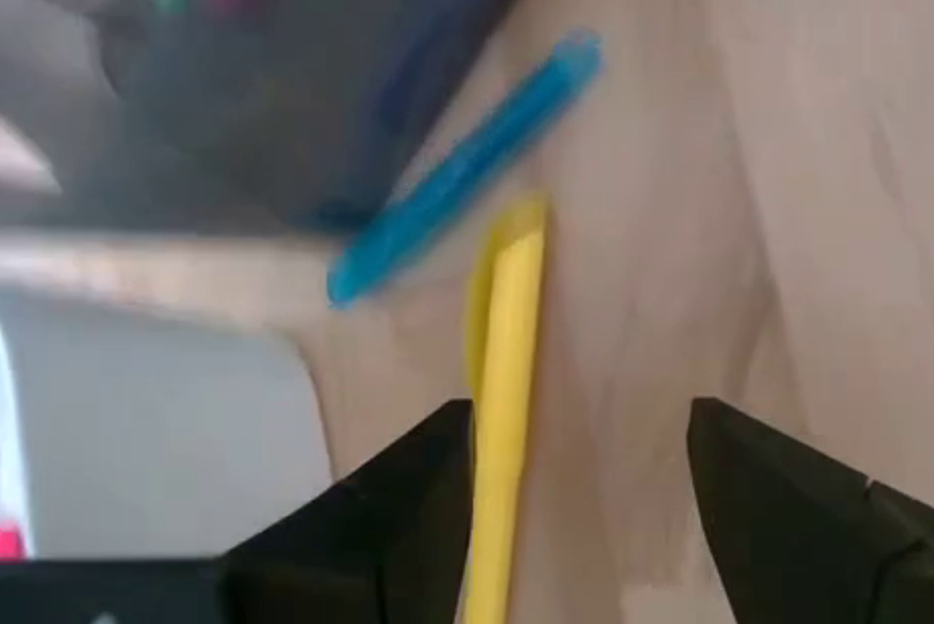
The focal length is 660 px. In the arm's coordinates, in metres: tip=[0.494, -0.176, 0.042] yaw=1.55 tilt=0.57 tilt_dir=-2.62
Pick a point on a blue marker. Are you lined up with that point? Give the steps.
Blue marker: pixel (461, 171)
Going straight down, the gripper lands at: (631, 425)
Error right in the image: about -0.037 m
Error up in the image: about 0.059 m
Image right, in the arm's axes = (cos(yaw), sin(yaw)) = (cos(1.55), sin(1.55)) = (0.021, 1.000)
Image up, in the arm's axes = (-sin(yaw), cos(yaw)) = (-1.000, 0.021)
Move = error right * image right + error up * image up = -0.037 * (0.021, 1.000) + 0.059 * (-1.000, 0.021) = (-0.060, -0.036) m
Goal = tip + move = (0.494, -0.176) + (-0.060, -0.036) = (0.434, -0.212) m
Distance to move = sqrt((-0.060)^2 + (-0.036)^2) = 0.070 m
Lined up (within 0.02 m)? 0.070 >= 0.02, so no
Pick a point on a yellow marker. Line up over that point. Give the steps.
Yellow marker: pixel (504, 415)
Going straight down, the gripper lands at: (631, 425)
Error right in the image: about -0.027 m
Error up in the image: about 0.001 m
Image right, in the arm's axes = (cos(yaw), sin(yaw)) = (cos(1.55), sin(1.55)) = (0.021, 1.000)
Image up, in the arm's axes = (-sin(yaw), cos(yaw)) = (-1.000, 0.021)
Move = error right * image right + error up * image up = -0.027 * (0.021, 1.000) + 0.001 * (-1.000, 0.021) = (-0.002, -0.027) m
Goal = tip + move = (0.494, -0.176) + (-0.002, -0.027) = (0.492, -0.203) m
Distance to move = sqrt((-0.002)^2 + (-0.027)^2) = 0.027 m
Lined up already (within 0.02 m)? 0.027 >= 0.02, so no
